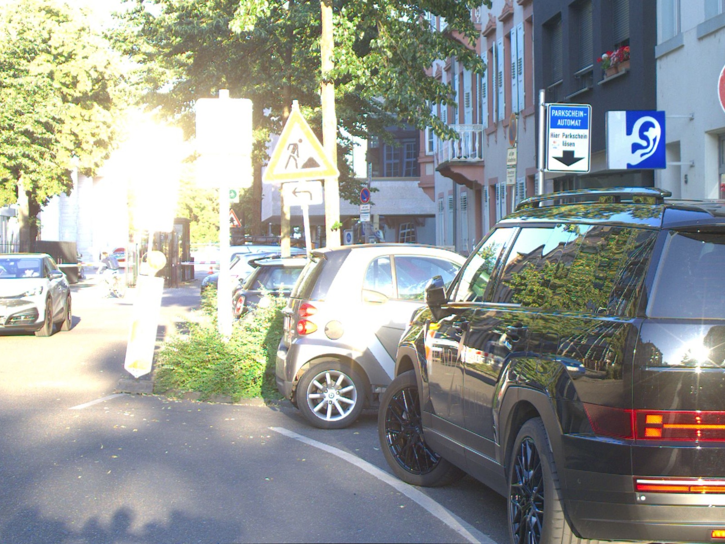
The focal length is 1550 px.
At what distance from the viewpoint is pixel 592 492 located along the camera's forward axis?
20.4 feet

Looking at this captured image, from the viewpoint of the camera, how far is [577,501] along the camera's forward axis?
21.0 ft

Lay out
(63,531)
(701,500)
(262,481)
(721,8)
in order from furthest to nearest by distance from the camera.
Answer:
(721,8)
(262,481)
(63,531)
(701,500)

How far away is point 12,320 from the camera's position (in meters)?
28.8

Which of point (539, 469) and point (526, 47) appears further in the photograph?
point (526, 47)

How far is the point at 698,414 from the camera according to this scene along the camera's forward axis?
593 centimetres

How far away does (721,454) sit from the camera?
5.95 meters

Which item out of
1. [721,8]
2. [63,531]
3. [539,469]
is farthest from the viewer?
[721,8]

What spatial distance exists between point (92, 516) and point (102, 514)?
0.26ft

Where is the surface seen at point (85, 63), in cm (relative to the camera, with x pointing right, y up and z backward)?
(-1212, 906, -6787)

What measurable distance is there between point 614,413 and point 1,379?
44.5 ft

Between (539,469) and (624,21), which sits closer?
(539,469)

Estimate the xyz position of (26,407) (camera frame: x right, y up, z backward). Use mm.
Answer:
(-3324, -1325, -15307)

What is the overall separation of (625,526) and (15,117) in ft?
123

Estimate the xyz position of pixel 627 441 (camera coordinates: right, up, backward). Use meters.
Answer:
(1.04, -0.66, -6.11)

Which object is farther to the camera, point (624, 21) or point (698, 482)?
point (624, 21)

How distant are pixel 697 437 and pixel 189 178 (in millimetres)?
11819

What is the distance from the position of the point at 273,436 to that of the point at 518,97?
81.3 ft

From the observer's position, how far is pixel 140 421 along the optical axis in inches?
538

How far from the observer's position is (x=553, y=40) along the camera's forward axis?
3116 centimetres

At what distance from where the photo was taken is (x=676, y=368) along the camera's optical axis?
590cm

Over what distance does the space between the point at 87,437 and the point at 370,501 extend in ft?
12.7

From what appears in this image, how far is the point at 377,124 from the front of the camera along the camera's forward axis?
43547mm
